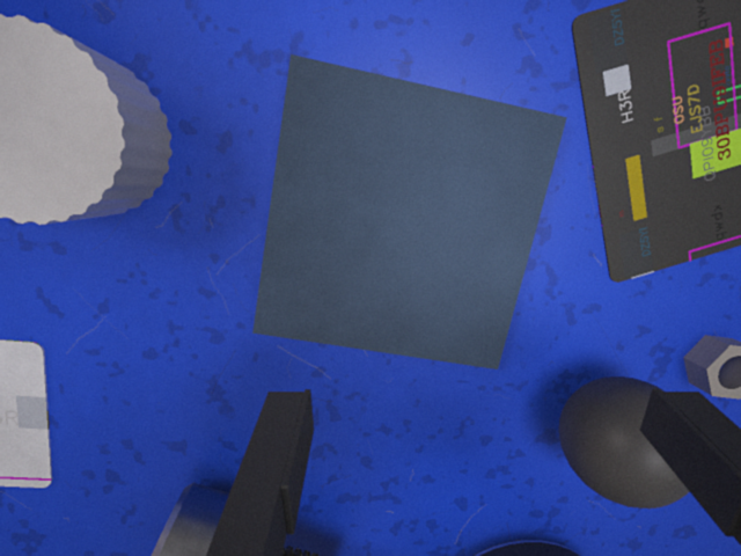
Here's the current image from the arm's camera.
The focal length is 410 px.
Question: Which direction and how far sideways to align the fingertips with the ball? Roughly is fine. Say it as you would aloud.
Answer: Right: five centimetres

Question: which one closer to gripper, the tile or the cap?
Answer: The tile

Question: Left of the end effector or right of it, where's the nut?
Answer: Right

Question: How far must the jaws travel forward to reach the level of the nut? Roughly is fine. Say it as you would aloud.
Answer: Five centimetres

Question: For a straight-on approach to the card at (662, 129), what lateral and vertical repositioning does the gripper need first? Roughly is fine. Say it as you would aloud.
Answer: Right: seven centimetres and up: six centimetres

